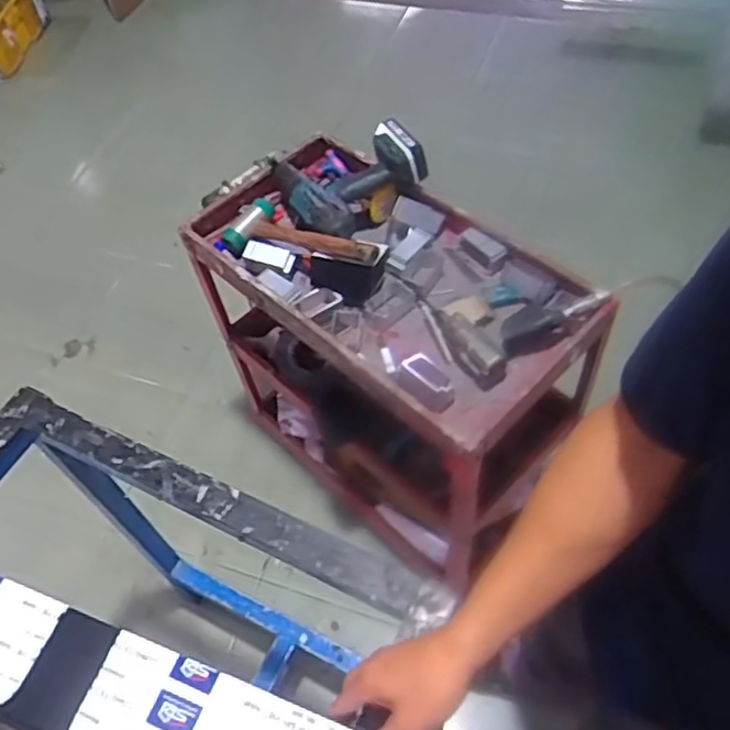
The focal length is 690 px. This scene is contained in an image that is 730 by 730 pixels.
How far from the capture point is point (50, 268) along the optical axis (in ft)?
7.330

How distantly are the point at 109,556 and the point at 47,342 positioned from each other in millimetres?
781

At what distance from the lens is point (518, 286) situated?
110.9 centimetres

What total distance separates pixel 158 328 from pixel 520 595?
5.715 feet

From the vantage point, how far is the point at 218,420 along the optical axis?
179.1cm

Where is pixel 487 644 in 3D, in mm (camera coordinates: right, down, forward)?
(93, 212, 519)

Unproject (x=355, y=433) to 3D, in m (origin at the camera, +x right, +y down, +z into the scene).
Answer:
(-0.018, 0.129, 1.291)

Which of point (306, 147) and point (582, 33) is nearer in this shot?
point (306, 147)

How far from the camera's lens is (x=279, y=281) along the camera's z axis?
1.126 metres

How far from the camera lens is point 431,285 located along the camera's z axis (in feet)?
3.757

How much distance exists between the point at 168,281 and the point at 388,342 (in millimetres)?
1207

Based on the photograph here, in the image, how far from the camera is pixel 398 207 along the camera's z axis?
3.948ft

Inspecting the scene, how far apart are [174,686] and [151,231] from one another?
1.969m

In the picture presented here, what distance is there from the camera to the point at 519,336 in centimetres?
102.6

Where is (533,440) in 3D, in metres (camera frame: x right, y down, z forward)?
(0.319, 0.143, 1.297)

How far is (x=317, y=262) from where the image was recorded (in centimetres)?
115.1

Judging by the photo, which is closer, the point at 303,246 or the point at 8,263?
the point at 303,246

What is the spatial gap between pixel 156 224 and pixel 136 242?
9.5 cm

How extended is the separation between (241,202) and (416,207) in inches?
13.15

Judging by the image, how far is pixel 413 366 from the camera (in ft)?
3.345

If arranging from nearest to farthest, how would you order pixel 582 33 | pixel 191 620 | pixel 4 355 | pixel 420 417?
pixel 420 417
pixel 191 620
pixel 4 355
pixel 582 33

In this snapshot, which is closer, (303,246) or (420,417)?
(420,417)

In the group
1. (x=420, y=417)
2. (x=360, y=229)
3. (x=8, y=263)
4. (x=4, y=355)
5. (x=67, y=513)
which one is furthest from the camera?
(x=8, y=263)
